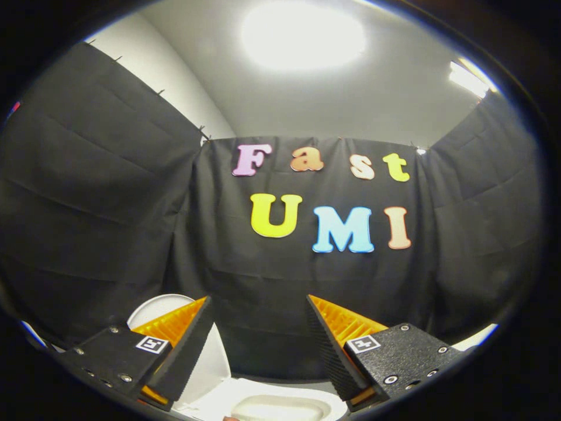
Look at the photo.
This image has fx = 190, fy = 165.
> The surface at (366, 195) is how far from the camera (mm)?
It's about 1169 millimetres away.
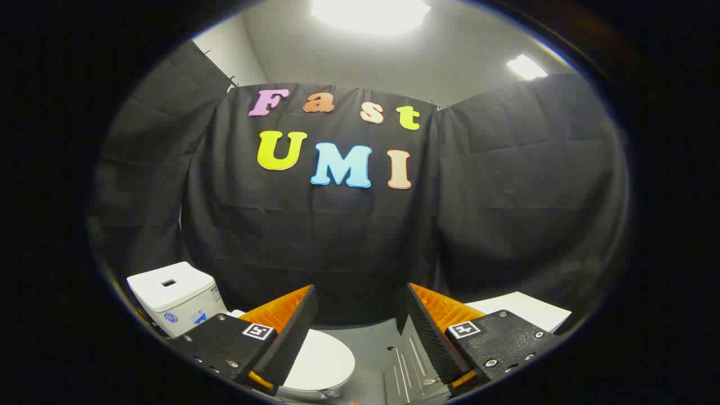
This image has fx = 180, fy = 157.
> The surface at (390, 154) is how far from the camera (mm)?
It's about 1180 millimetres away.
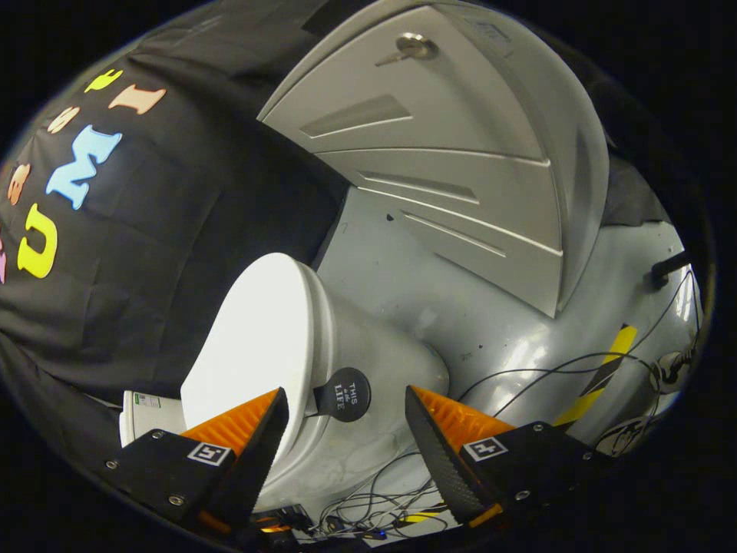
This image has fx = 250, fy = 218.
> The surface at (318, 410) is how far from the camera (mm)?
It's about 153 millimetres away.
